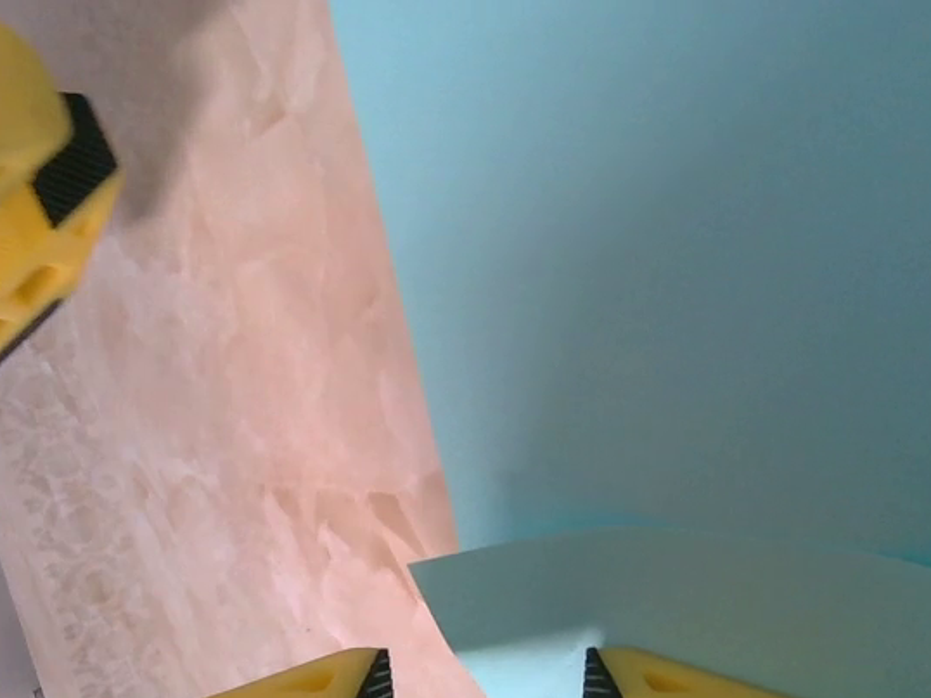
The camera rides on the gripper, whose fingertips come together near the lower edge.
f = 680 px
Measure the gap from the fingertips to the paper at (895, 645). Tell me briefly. 2 inches.
